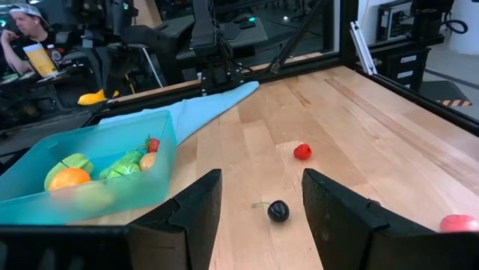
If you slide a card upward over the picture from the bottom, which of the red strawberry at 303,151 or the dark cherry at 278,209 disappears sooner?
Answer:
the dark cherry
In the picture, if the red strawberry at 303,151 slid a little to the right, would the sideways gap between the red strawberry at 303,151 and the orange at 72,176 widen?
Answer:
yes
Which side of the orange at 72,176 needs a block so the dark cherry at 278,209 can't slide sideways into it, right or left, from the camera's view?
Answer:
right
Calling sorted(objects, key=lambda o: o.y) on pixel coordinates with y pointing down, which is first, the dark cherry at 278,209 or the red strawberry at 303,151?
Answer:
the red strawberry
